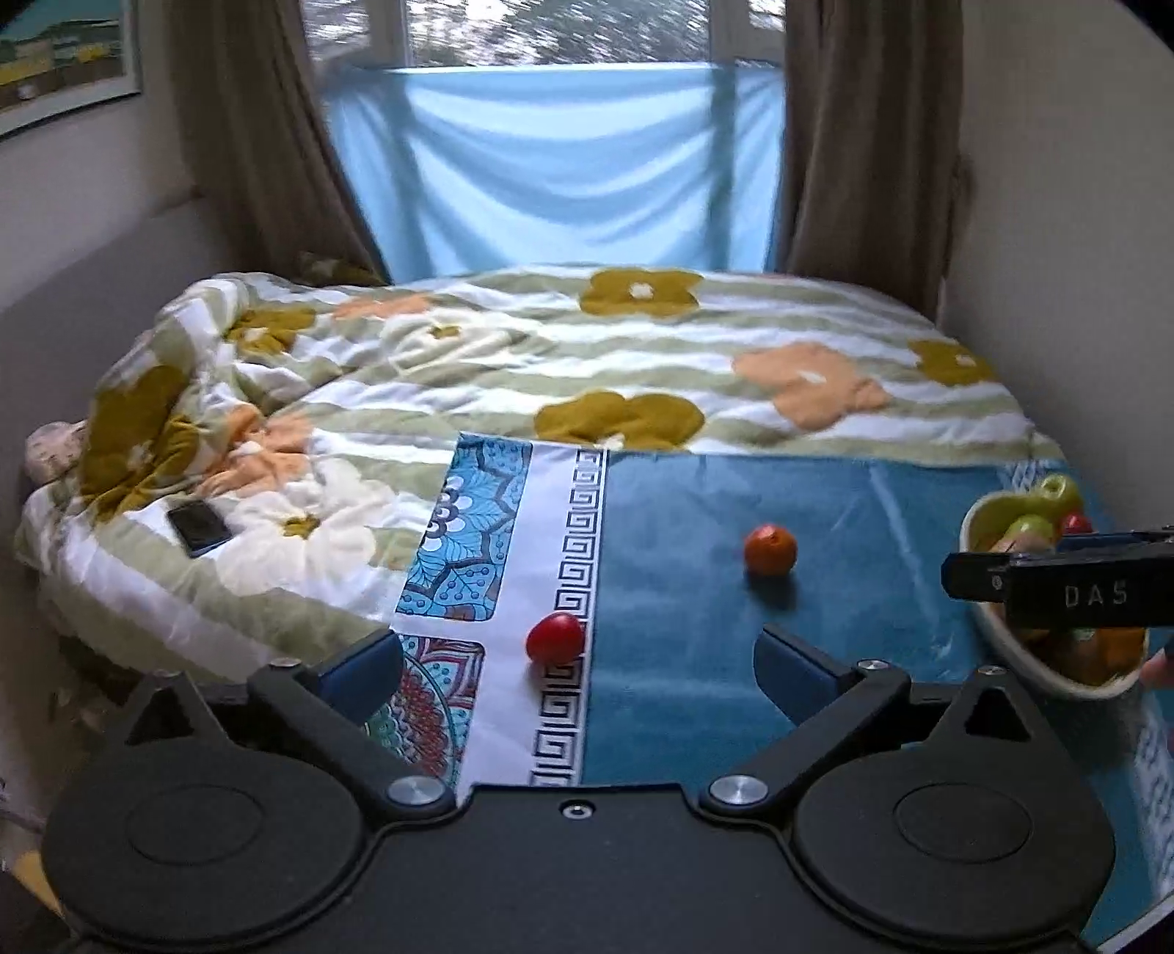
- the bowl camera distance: 14 inches
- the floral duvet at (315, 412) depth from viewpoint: 35 inches
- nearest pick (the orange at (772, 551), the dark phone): the orange
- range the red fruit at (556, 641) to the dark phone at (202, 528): 26 inches
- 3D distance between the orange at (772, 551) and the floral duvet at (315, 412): 33 inches
